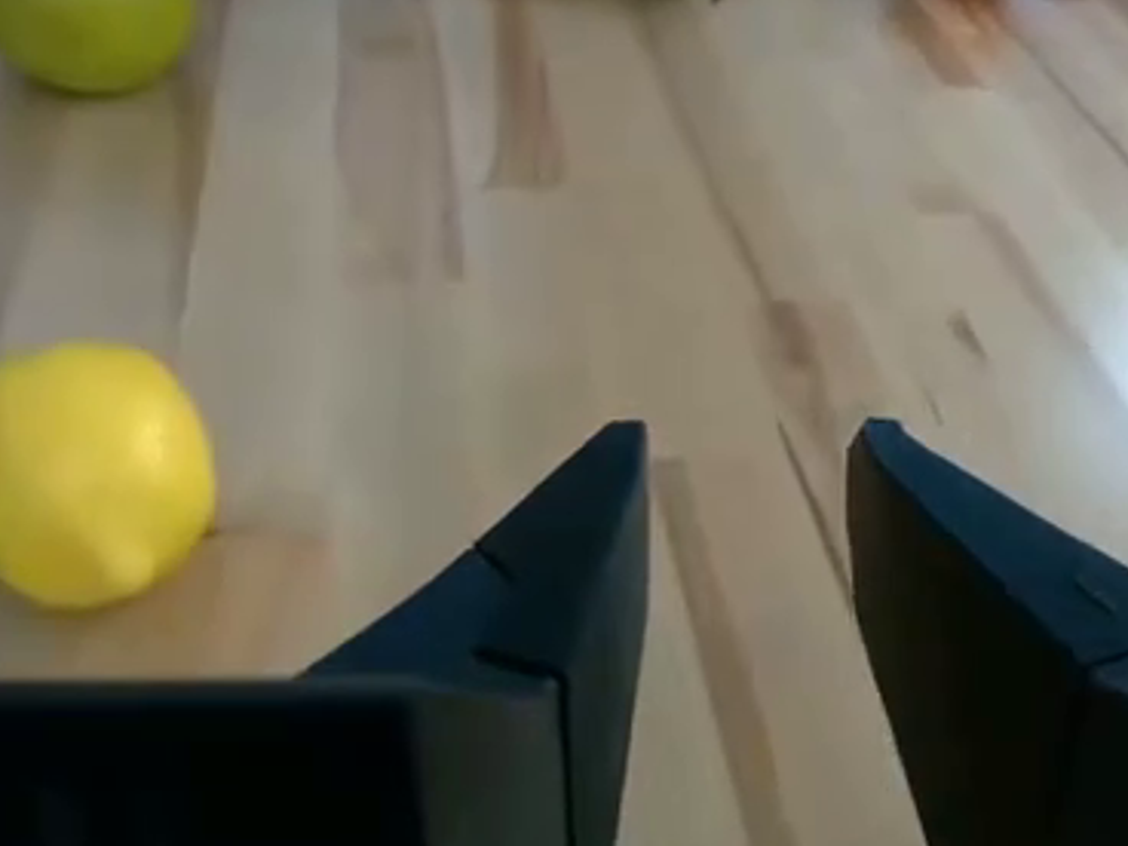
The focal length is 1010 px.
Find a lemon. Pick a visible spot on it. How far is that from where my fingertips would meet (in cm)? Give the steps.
Where the fingertips would meet: pixel (774, 486), depth ~ 10.9 cm
Lemon: pixel (72, 433), depth ~ 21.2 cm
Ahead = object depth - fingertip depth = 21.2 - 10.9 = 10.3 cm
Right of the fingertips ~ -14.0 cm
Down from the fingertips ~ 0.7 cm
Total distance = sqrt(ahead**2 + right**2 + down**2) = sqrt(10.3**2 + (-14.0)**2 + 0.7**2) = 17.4 cm
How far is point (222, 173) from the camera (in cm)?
35.8
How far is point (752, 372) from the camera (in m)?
0.330
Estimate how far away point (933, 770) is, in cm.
8.2
